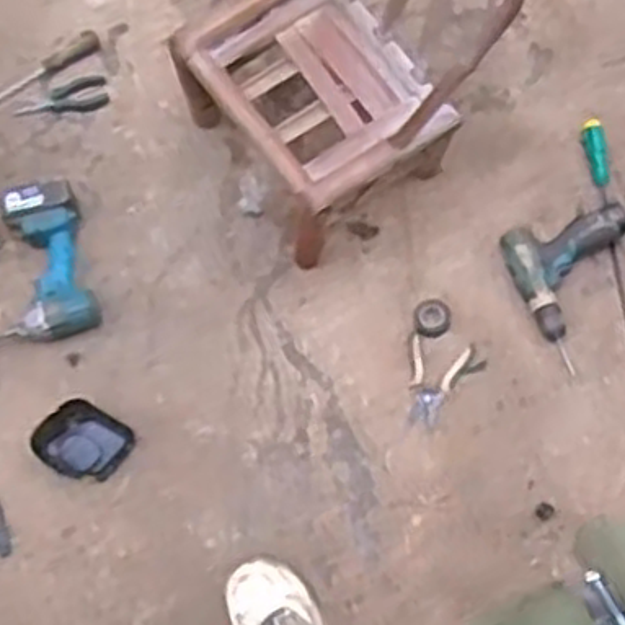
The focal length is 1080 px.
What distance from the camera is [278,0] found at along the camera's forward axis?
1.657 m

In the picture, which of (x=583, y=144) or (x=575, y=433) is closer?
(x=575, y=433)

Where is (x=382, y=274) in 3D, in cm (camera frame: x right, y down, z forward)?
(11.0, -5.8, 168.0)

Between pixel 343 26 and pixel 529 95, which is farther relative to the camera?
pixel 529 95

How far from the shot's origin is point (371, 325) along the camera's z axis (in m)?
1.643

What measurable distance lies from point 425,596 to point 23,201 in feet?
2.772

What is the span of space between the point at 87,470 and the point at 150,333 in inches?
9.02

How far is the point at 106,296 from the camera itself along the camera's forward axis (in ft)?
5.472

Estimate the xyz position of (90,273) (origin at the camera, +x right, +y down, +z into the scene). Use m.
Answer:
(-0.341, -0.060, 1.687)

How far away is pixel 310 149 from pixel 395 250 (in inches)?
9.04

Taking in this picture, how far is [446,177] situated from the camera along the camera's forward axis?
5.690 ft

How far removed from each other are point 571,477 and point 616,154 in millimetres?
556

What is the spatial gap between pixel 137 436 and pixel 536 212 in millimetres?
704

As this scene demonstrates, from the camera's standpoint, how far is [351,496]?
1.531 m

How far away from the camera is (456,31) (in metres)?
1.771

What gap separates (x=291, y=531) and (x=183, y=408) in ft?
0.790

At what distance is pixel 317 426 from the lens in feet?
5.147

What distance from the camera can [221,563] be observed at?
4.941 ft

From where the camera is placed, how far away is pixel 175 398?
159.2cm

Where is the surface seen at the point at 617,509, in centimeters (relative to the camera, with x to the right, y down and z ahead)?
(43.2, 28.0, 150.0)
